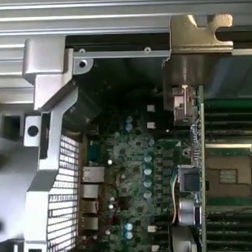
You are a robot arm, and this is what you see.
Q1. Q: distance between the processor socket @ (229,177) and point (156,26) (centimeters)?
A1. 22.0

Q2. What depth would a depth sensor at the camera report for the processor socket @ (229,177) (centimeters)?
A2. 35.4

Q3. From the camera's point of view, is point (158,221) or point (156,26) farther away?
A3. point (156,26)

Q4. Please verify whether the lens is less than 70 centimetres from point (164,212). True or false?
A4. true

Q5. distance point (233,238) and point (92,121)
(in centimeters)
A5. 20.5

Q6. Give me the range from the camera to point (233,238). (in centimeters)
A6. 33.7

